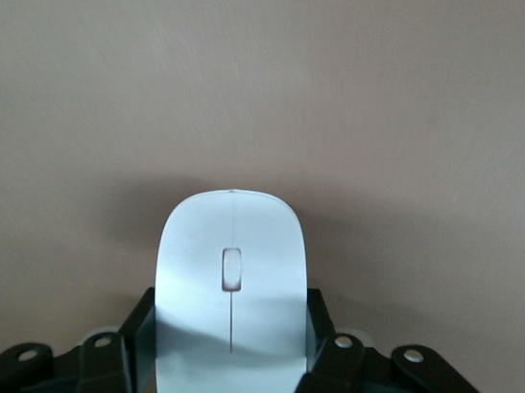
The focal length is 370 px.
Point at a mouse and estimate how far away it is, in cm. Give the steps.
Pixel: (230, 270)
Opposite edges: (155, 290), (306, 290)
Span in pixels = 306 - 155 = 151 px
Actual span ≈ 5.7 cm
Depth = focal length · actual span / span in pixels = 370 · 5.7 / 151 = 14.0 cm
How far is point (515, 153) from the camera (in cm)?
18.2
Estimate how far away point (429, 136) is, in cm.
17.9
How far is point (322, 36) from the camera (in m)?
0.17
